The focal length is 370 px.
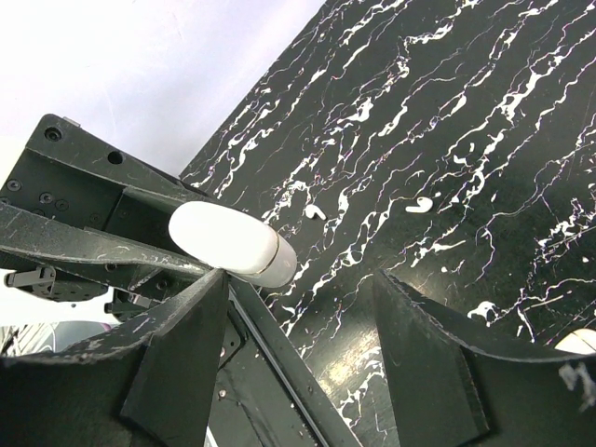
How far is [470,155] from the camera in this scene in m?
0.424

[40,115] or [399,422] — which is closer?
[399,422]

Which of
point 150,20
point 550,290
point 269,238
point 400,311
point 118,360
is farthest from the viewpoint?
point 150,20

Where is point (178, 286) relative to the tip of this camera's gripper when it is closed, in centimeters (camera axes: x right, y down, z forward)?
(-7.2, 1.6, 6.8)

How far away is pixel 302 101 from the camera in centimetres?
59.3

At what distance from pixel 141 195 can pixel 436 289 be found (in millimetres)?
323

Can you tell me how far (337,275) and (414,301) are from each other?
0.361 meters

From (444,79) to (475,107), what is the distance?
0.206 feet

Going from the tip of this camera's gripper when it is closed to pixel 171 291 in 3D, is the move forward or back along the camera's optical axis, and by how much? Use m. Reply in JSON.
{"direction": "forward", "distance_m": 0.070}

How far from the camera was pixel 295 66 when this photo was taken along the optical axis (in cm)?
62.8

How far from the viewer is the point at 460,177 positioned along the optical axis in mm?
422

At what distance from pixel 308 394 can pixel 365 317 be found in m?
0.115

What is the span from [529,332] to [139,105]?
0.644m

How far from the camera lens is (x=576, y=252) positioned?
342 millimetres

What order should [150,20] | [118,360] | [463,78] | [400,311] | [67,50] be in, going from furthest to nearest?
[150,20], [67,50], [463,78], [400,311], [118,360]

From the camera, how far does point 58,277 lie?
29.4cm

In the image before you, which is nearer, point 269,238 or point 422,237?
point 269,238

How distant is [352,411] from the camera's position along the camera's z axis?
1.313 feet

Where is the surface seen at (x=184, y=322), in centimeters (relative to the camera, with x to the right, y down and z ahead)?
(-3.1, 2.5, 9.6)

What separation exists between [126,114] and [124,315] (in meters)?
0.366

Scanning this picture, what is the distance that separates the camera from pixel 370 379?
0.401 metres

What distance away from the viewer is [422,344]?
0.087 meters

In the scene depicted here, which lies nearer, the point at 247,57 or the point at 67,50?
the point at 67,50

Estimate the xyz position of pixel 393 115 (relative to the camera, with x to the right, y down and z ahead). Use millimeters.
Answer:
(125, -152, 495)

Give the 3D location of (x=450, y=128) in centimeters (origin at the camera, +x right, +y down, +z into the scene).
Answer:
(18.3, -12.3, 44.7)

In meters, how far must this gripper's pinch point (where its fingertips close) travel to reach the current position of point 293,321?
0.339

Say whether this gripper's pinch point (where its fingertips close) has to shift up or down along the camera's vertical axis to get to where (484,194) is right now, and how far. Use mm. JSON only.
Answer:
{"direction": "up", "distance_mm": 56}
